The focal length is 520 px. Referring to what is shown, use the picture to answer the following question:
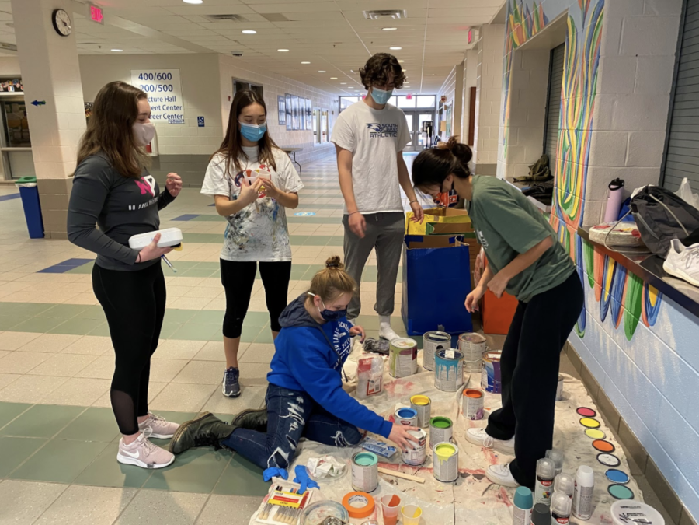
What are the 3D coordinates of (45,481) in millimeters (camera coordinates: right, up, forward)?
(-1211, -869, 2088)

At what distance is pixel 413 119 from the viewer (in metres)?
28.7

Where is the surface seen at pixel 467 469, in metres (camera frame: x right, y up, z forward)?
(0.48, -0.83, 2.10)

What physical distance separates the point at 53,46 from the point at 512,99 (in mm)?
5029

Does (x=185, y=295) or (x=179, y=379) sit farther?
(x=185, y=295)

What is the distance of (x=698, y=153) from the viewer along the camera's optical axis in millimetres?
2396

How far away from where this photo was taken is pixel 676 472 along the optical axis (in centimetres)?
184

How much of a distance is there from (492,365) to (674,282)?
3.36 feet

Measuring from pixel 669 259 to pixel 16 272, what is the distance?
539 cm

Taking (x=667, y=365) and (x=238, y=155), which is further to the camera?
(x=238, y=155)

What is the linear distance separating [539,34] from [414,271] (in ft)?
7.04

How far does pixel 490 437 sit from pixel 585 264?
47.8 inches

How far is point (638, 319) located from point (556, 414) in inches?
23.6

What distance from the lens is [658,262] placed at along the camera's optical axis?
2174 mm

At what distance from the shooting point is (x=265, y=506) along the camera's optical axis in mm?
1854

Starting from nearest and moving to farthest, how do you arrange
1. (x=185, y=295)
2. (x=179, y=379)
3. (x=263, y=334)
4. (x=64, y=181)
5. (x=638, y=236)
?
(x=638, y=236)
(x=179, y=379)
(x=263, y=334)
(x=185, y=295)
(x=64, y=181)

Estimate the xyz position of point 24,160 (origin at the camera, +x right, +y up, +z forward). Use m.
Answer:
(-7.82, 2.45, 12.62)

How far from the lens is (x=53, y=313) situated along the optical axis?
3.93 m

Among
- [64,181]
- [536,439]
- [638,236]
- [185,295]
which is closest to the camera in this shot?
[536,439]

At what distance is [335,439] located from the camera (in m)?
2.22

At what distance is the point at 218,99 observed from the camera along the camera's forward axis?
11.0 metres

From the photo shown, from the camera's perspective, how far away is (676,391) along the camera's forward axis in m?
1.86

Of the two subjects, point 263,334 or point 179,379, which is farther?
point 263,334
